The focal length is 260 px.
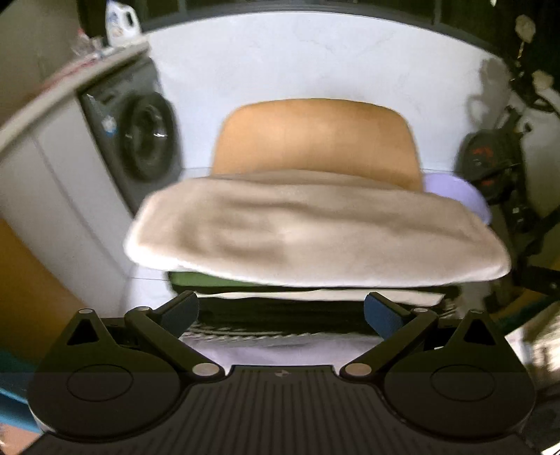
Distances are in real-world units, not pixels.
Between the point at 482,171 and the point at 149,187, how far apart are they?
1.80 m

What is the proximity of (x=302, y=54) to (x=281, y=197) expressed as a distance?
1.06 m

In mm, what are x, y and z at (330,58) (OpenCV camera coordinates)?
(240, -844, 1036)

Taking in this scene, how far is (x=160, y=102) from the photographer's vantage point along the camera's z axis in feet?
3.57

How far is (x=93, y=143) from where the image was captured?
0.79 metres

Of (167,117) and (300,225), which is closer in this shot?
(300,225)

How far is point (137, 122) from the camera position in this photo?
0.97 meters

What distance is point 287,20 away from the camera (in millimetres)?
894

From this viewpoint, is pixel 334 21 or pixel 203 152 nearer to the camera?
pixel 334 21

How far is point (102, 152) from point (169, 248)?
90.9 centimetres

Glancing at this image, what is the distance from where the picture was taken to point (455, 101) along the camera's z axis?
1113mm

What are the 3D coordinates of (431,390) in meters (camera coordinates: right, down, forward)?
(0.036, 0.037, 0.048)

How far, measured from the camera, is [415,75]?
1054 mm

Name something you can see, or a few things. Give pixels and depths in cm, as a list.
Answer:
- beige folded cloth [315, 231]: 29.4 cm

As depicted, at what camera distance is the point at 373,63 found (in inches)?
40.84

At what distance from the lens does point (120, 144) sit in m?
0.89

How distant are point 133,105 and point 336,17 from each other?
3.246 ft

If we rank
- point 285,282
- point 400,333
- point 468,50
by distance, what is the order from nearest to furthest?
point 400,333, point 285,282, point 468,50
